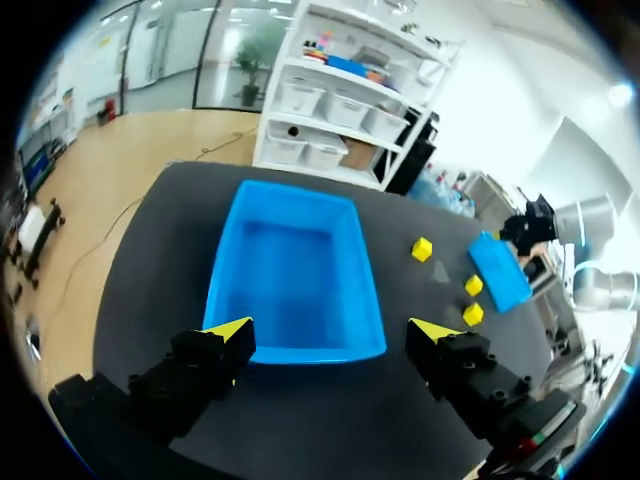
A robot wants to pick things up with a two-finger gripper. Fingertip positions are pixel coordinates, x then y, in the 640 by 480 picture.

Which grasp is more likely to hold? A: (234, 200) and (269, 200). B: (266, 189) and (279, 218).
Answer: B

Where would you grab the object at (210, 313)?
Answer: [[213, 255], [239, 259]]

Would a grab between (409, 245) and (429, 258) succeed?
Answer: Yes

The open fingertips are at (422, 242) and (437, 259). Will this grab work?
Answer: No

